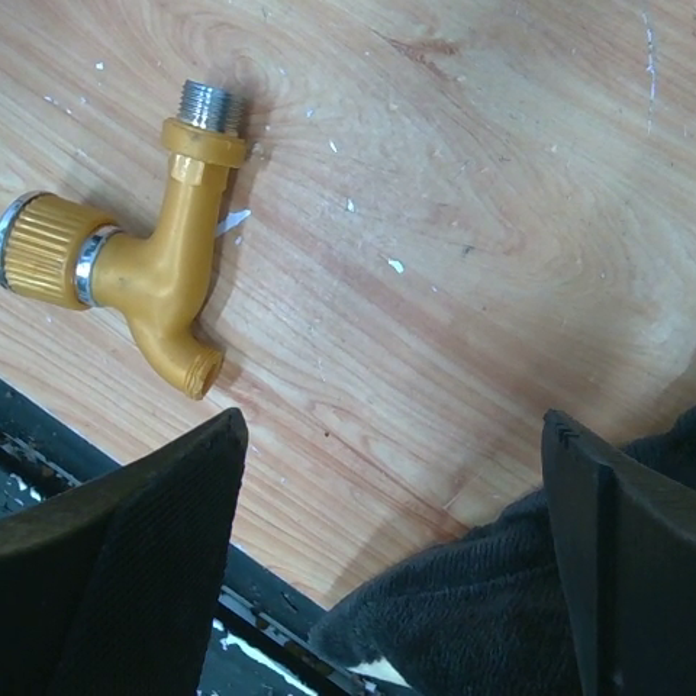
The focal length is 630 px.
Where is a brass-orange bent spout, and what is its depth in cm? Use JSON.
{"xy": [70, 261], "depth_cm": 20.9}
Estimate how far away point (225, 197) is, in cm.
22.9
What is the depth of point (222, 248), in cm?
23.3
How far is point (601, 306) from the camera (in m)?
0.208
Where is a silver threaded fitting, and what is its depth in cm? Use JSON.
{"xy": [210, 108], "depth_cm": 20.1}
